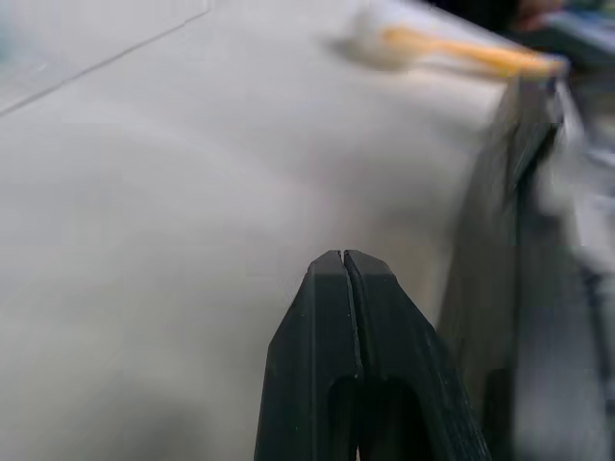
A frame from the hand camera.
<question>Need depth of point column 395, row 67 from the camera. I need it in millimetres.</question>
<answer>Measured from the camera, point column 395, row 67 is 359 mm away.</answer>
<question>Need depth of point column 102, row 68 from the camera. I need it in millimetres.</question>
<answer>Measured from the camera, point column 102, row 68 is 236 mm away.</answer>
<question>Need depth of point column 368, row 410 from the camera. I need it in millimetres.</question>
<answer>Measured from the camera, point column 368, row 410 is 60 mm away.</answer>
<question>Need depth of point column 343, row 321 from the camera. I need it in millimetres.</question>
<answer>Measured from the camera, point column 343, row 321 is 65 mm away.</answer>
<question>Need depth of point column 362, row 34 from the camera. I need it in millimetres.</question>
<answer>Measured from the camera, point column 362, row 34 is 360 mm away.</answer>
<question>Need depth of point column 395, row 330 from the camera. I need it in millimetres.</question>
<answer>Measured from the camera, point column 395, row 330 is 64 mm away.</answer>
<question>Depth reading at point column 403, row 333? I need it in millimetres.</question>
<answer>Point column 403, row 333 has a depth from the camera of 64 mm.</answer>
<question>Not the pixel distance, the real one: how far is point column 395, row 330 from point column 362, row 34? I need it in millimetres.</question>
<answer>The real-world distance between point column 395, row 330 and point column 362, row 34 is approximately 363 mm.</answer>
